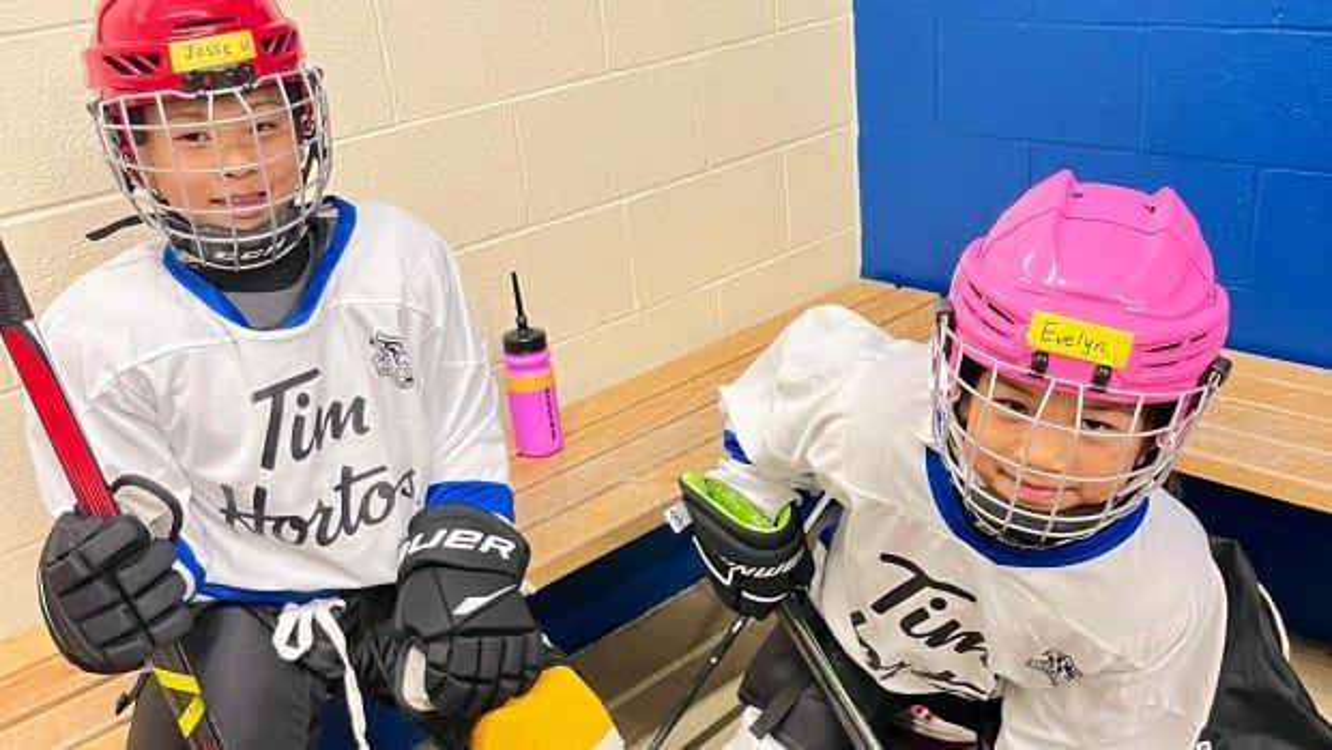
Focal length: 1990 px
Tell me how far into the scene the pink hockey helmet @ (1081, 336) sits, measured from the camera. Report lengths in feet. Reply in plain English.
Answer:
I'd estimate 5.3 ft.
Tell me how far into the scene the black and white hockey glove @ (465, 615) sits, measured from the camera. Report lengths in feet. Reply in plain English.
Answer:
I'd estimate 6.1 ft.
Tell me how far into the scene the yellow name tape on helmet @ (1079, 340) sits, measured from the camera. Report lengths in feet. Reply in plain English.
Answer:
I'd estimate 5.3 ft.
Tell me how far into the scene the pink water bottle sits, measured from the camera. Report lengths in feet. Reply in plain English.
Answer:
I'd estimate 7.8 ft.
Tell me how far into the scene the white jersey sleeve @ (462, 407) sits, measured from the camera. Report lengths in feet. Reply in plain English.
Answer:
I'd estimate 6.6 ft.
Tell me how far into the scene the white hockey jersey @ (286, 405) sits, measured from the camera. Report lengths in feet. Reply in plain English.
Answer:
I'd estimate 6.2 ft.
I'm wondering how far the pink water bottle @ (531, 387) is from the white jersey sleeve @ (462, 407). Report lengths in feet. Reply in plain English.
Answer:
Approximately 1.2 ft.
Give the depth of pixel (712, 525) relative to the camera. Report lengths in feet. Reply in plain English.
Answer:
Depth: 6.5 ft.
